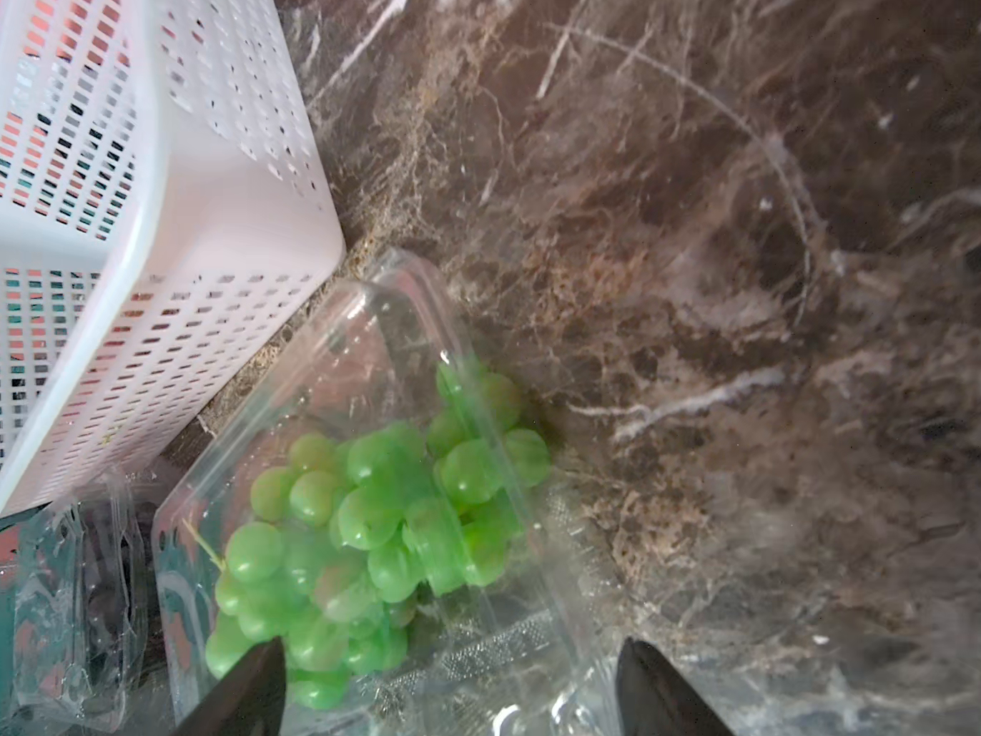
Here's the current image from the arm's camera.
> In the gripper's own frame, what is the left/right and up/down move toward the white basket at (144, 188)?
86 mm to the left, then 75 mm up
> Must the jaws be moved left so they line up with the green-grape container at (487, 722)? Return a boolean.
false
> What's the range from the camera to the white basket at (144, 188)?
approx. 136 mm
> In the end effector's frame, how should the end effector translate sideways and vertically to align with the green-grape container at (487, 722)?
15 mm to the right, then 97 mm down
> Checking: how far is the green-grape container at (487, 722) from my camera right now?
approx. 181 mm
